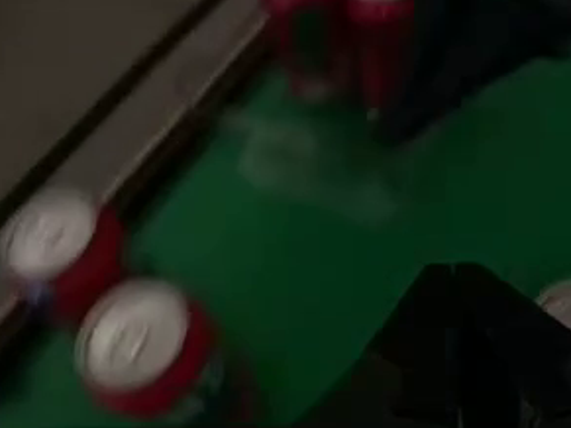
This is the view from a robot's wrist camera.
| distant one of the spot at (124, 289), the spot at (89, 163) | the spot at (89, 163) |
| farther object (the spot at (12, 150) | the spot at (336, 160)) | the spot at (12, 150) |
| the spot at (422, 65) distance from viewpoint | 0.227 m |
